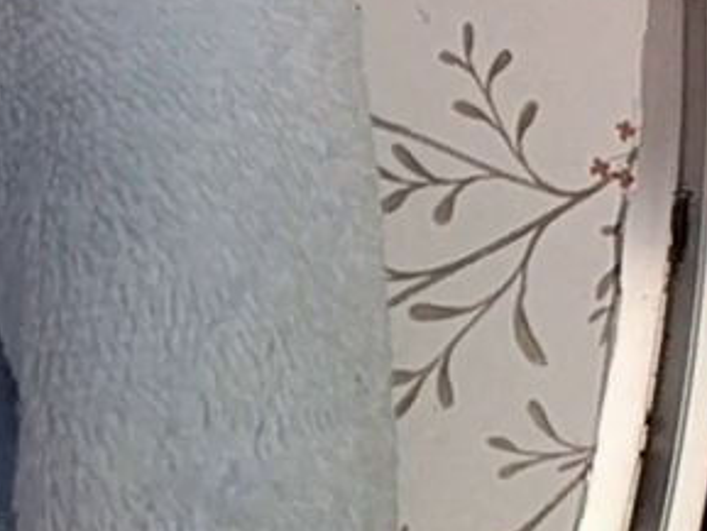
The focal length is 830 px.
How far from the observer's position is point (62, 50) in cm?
9.5

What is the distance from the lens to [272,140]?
3.88 inches

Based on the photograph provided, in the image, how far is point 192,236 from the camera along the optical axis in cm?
9.2

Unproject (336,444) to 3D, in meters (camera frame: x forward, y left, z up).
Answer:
(0.095, 0.002, -0.021)

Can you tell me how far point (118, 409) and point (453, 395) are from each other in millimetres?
64

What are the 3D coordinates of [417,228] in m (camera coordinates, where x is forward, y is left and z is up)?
(0.141, -0.011, 0.006)

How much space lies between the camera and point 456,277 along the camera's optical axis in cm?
14.0

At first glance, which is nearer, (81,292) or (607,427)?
(81,292)

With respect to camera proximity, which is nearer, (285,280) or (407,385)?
(285,280)

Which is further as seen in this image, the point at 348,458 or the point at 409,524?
the point at 409,524

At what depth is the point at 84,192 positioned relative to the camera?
0.092 meters

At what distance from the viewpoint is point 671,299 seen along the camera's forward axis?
17.3 centimetres

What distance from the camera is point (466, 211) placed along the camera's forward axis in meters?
0.143

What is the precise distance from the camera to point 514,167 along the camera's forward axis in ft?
0.483

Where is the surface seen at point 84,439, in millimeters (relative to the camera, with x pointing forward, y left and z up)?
(85, 29, -19)

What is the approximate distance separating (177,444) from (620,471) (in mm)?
97

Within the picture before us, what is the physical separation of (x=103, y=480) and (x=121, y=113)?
42 mm

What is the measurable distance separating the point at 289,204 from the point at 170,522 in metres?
0.039

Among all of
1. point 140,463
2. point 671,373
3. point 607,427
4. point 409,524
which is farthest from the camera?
point 671,373

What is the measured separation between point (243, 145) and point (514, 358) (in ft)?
0.212

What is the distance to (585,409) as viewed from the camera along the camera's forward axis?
0.137 metres

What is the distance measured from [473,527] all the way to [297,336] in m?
0.055

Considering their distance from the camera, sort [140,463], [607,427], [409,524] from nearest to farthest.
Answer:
[140,463] < [409,524] < [607,427]
